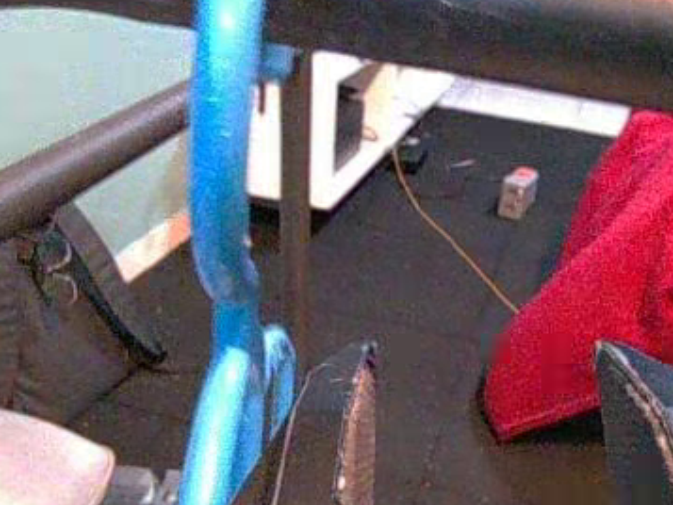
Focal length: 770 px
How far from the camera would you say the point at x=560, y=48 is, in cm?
10.0 cm
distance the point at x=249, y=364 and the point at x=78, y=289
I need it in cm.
126.1 cm
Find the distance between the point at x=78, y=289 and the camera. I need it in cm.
129.8 cm
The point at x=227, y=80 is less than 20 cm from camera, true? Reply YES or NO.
YES
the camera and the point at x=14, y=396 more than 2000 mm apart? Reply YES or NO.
NO
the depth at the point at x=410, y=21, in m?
0.100 m
